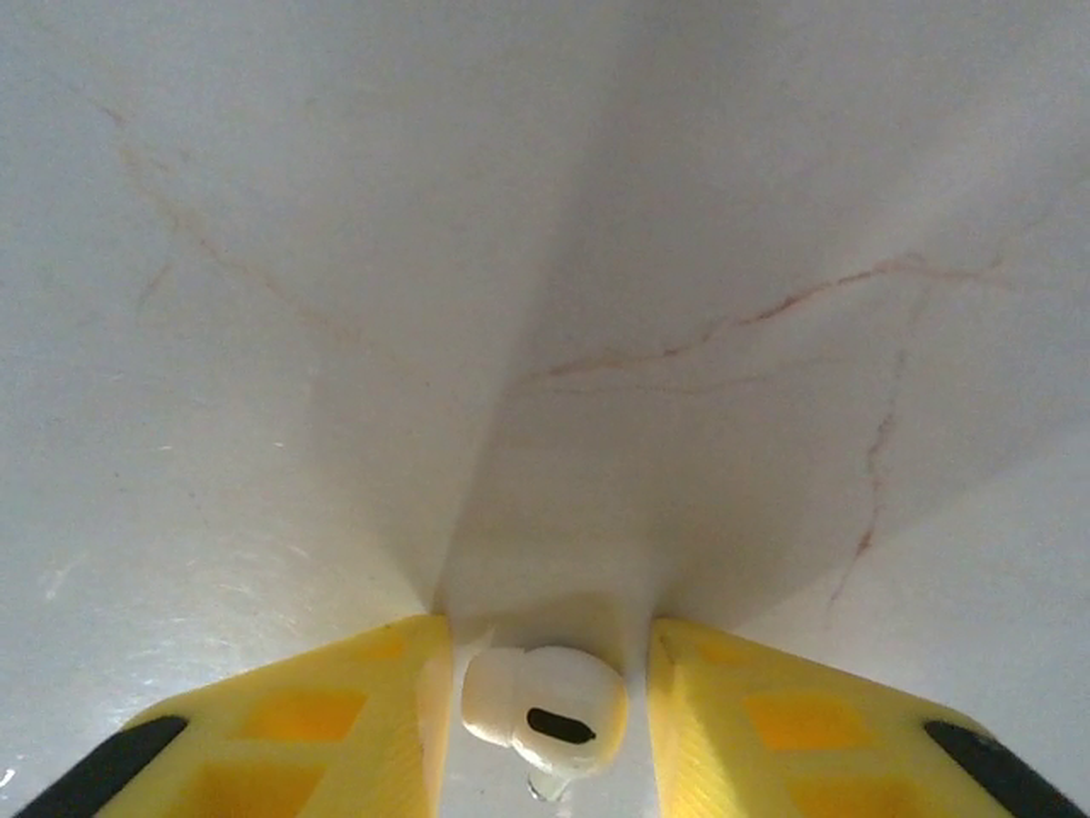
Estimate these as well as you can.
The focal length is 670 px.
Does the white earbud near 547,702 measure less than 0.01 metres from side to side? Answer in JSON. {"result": false}
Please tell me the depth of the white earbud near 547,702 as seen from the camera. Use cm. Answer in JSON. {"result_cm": 8.3}
